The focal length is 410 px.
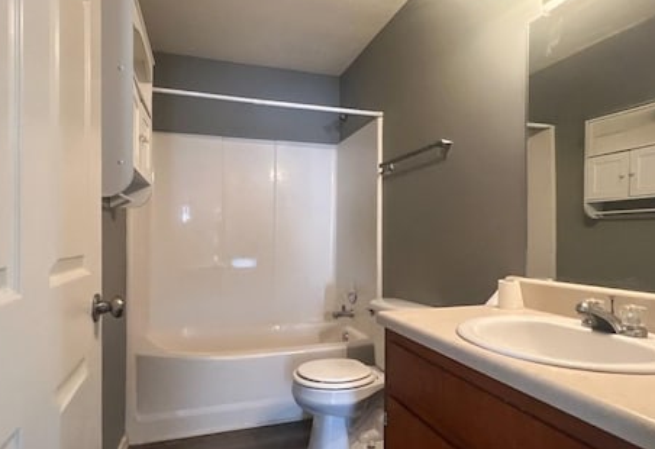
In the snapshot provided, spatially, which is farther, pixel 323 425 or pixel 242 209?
pixel 242 209

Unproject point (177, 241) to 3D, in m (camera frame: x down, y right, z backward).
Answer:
(0.13, -1.06, -2.97)

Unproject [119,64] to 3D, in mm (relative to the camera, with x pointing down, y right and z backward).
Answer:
(-523, -684, -1449)

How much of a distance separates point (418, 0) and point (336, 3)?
0.44 metres

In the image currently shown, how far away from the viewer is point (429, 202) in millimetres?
2021

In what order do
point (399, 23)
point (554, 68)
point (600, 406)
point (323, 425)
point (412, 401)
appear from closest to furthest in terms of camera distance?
point (600, 406) → point (412, 401) → point (554, 68) → point (323, 425) → point (399, 23)

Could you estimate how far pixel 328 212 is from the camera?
332cm

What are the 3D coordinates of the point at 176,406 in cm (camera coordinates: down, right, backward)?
(100, -82, -222)

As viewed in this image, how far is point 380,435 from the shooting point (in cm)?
208

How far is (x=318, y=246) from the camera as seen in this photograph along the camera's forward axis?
329 cm

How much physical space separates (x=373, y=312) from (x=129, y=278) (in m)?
1.42

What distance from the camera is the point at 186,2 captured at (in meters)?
2.39

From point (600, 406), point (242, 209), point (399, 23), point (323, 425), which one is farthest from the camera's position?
point (242, 209)

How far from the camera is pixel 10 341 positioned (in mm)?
534

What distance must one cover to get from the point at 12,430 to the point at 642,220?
1.38 metres

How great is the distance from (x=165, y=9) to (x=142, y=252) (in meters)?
1.48

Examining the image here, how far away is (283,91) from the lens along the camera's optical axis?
322cm

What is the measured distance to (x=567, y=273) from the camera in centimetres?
126

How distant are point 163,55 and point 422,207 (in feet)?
6.96

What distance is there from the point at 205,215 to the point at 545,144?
7.66 feet

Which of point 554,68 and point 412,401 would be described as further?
point 554,68

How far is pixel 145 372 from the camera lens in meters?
2.21

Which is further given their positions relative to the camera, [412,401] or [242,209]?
[242,209]
